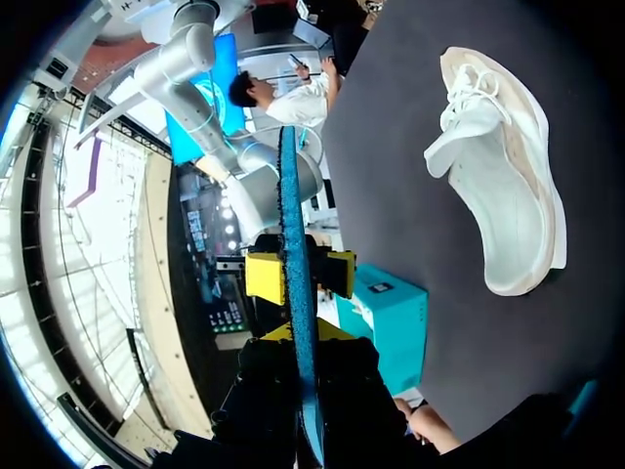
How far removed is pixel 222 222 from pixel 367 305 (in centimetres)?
608.2

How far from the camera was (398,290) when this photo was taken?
1.440ft

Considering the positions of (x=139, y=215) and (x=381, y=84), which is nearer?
(x=381, y=84)

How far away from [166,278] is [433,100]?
6.135 m

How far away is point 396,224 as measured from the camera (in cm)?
48.2

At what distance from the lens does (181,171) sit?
5315 mm

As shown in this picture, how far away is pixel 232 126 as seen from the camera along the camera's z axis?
1.320 m

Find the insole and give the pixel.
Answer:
(290, 195)

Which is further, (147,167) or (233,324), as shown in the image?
(233,324)

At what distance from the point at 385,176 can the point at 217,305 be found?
21.489ft

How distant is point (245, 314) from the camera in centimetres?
603.6

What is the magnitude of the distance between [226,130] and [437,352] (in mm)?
1727

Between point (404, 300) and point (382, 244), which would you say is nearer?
point (404, 300)

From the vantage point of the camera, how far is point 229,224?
5.833m

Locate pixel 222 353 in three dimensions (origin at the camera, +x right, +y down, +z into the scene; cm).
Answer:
(-292.2, 378.3, 568.0)

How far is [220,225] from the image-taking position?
5.778 meters

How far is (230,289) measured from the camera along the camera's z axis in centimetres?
587.9

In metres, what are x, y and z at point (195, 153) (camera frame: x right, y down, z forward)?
(-0.902, -0.675, 1.353)
